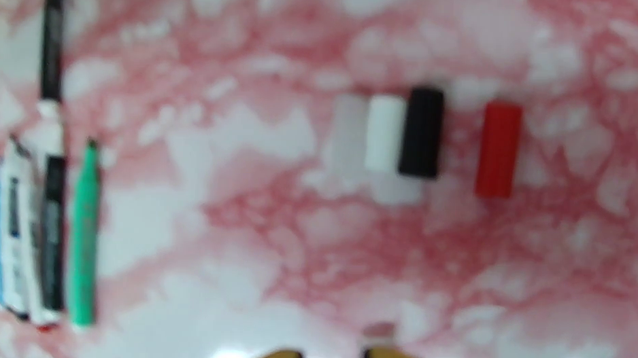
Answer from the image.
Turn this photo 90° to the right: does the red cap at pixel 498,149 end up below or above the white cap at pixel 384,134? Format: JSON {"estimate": "below"}
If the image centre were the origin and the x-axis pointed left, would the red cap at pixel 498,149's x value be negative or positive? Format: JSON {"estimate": "negative"}
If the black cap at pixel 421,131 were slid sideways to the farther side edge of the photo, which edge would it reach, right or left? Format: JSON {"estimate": "left"}
